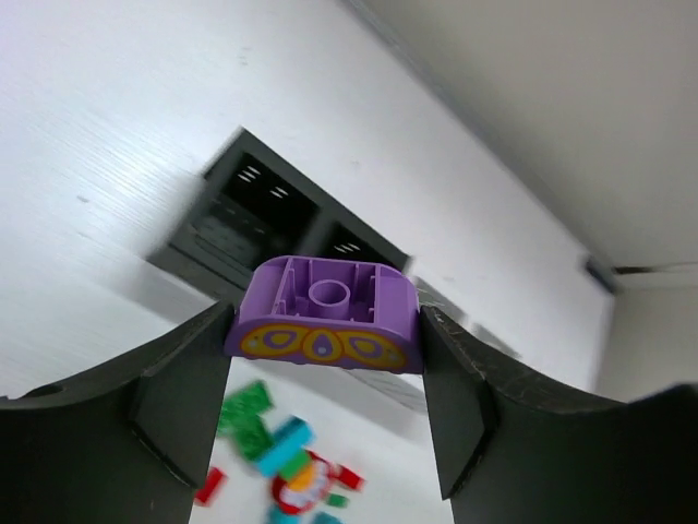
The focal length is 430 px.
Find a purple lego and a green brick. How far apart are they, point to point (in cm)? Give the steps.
Purple lego: at (340, 313), depth ≈ 13.3 cm
Green brick: at (301, 459), depth ≈ 43.6 cm
Offset in the image plane ≈ 18.7 cm
Depth offset = 43.6 - 13.3 = 30.3 cm
Total distance = √(offset in the image plane² + depth offset²) = √(18.7² + 30.3²) = 35.6 cm
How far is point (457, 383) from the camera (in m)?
0.097
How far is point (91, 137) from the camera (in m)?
0.386
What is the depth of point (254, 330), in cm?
13.0
